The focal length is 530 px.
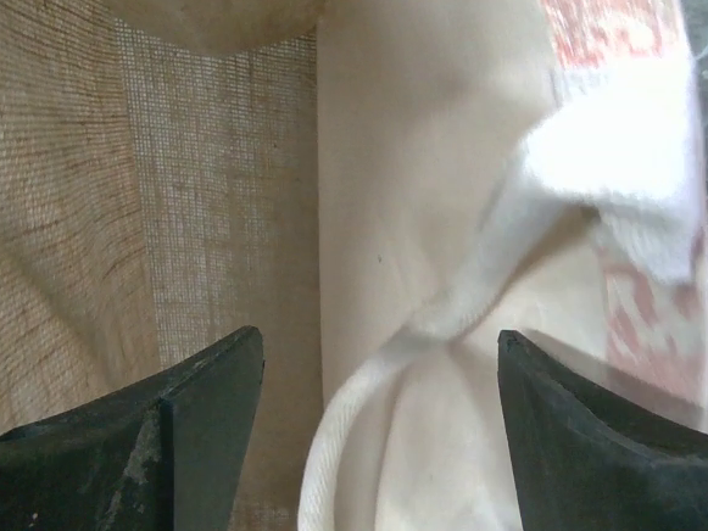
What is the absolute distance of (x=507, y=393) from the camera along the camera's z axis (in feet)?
0.420

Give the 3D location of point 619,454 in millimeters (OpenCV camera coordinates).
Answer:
(33, 24, 63)

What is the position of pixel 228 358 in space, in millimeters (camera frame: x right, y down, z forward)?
(-28, 21, 121)

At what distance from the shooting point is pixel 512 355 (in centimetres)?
12.2

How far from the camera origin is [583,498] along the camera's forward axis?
75 mm

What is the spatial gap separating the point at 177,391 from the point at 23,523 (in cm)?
3.8

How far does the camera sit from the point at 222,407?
0.381 ft

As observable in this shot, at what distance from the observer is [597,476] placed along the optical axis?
70mm

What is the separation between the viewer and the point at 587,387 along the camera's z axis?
95 mm

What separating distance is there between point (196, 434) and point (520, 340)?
76mm

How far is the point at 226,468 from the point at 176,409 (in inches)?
1.29

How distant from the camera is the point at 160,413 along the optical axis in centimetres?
8.9

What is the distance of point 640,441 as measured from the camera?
6.9cm

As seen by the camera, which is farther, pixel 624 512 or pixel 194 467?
pixel 194 467

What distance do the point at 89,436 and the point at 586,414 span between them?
73 millimetres

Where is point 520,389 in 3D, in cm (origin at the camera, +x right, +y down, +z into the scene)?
(3.7, 2.7, 11.4)

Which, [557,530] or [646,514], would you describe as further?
[557,530]

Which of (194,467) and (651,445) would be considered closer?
(651,445)

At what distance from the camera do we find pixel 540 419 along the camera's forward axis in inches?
3.83

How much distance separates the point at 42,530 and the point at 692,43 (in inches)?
13.74
